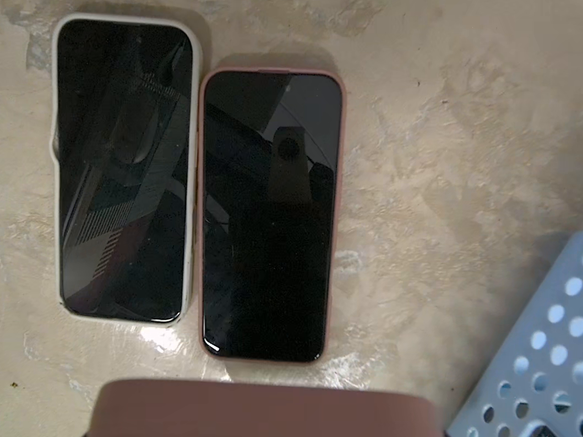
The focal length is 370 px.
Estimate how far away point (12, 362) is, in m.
0.223
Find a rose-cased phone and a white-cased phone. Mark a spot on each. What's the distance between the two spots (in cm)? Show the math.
Rose-cased phone: at (269, 214), depth ≈ 19.3 cm
White-cased phone: at (124, 169), depth ≈ 19.4 cm
Offset in the image plane ≈ 7.9 cm
Depth offset = 19.4 − 19.3 = 0.1 cm
Distance = √(offset in the image plane² + depth offset²) = √(7.9² + 0.1²) = 7.9 cm
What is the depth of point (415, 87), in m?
0.186
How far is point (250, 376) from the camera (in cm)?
22.0
